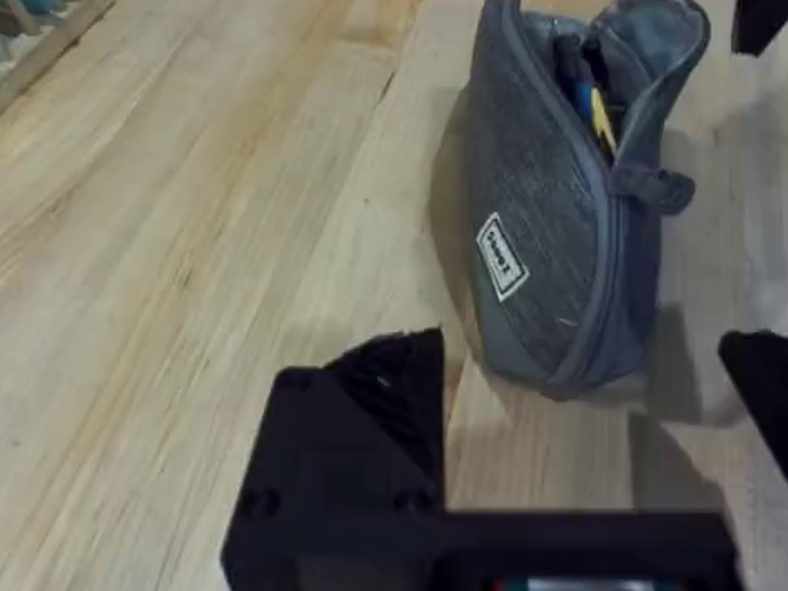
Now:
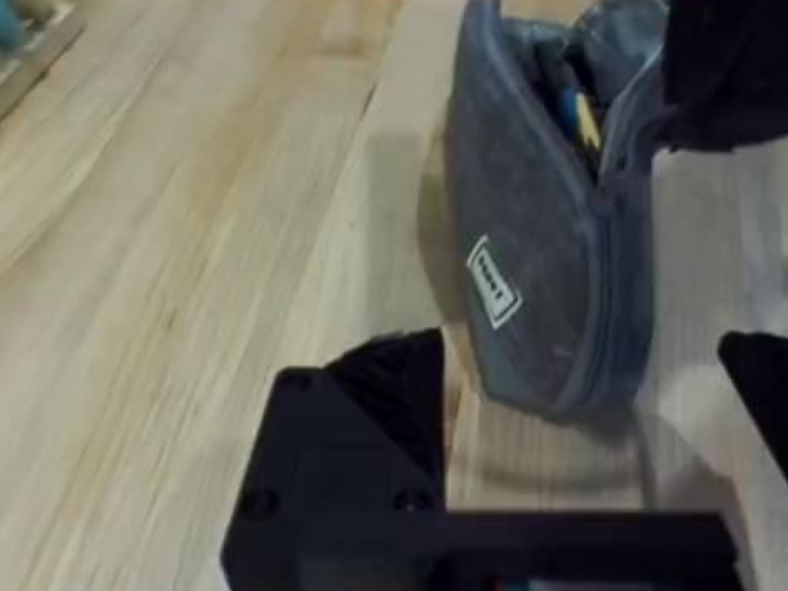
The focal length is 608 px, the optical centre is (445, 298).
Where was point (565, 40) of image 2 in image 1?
[581, 37]
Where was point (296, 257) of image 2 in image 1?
[311, 228]
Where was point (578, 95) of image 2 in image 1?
[593, 90]
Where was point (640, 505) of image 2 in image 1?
[632, 488]
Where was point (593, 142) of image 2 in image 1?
[606, 135]
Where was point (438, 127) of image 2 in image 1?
[454, 115]
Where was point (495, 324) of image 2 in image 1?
[500, 297]
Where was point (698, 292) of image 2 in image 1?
[699, 284]
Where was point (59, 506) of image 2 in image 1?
[70, 446]
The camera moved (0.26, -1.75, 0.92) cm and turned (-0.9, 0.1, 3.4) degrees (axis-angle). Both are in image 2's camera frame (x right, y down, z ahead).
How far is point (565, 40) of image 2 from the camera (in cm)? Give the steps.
In image 1: (581, 37)
Lens distortion: small
With the camera's turn undone = (581, 37) rotated by (0.9, -0.1, -3.4) degrees = (565, 18)
Parallax in y = 18 - 40 = -22 px
Pixels from centre = 18 - 298 = -280 px
Depth = (focal length × move down - pixels from centre × move ahead) / parallax = (608 × (-1.75) - (-280) × 0.92) / (-22) = (-1064 - (-257.6)) / (-22) = -806.4 / (-22) = 36.7 cm
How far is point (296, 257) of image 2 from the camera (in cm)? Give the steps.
In image 1: (311, 228)
Lens distortion: small
With the camera's turn undone = (311, 228) rotated by (0.9, -0.1, -3.4) degrees = (305, 226)
Parallax in y = 226 - 257 = -31 px
Pixels from centre = 226 - 298 = -72 px
Depth = (focal length × move down - pixels from centre × move ahead) / parallax = (608 × (-1.75) - (-72) × 0.92) / (-31) = (-1064 - (-66.24)) / (-31) = -997.76 / (-31) = 32.2 cm
